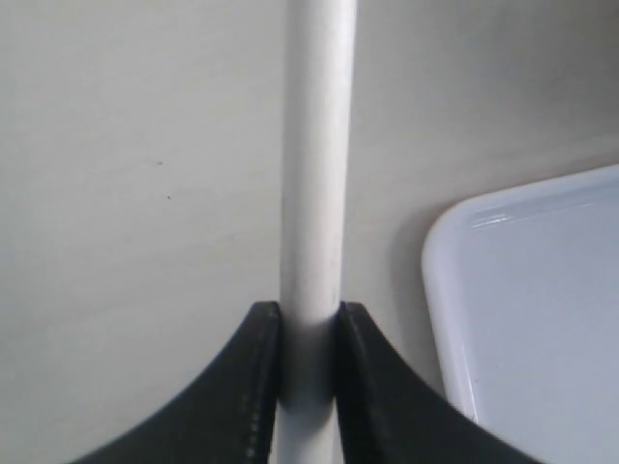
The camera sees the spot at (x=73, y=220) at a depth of 22.3 centimeters.
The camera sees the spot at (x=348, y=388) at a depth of 9.2 centimeters.
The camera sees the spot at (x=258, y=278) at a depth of 23.1 centimeters.
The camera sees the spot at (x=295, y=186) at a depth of 9.6 centimeters.
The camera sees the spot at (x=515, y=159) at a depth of 22.9 centimeters.
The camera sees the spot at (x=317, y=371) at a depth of 10.1 centimeters.
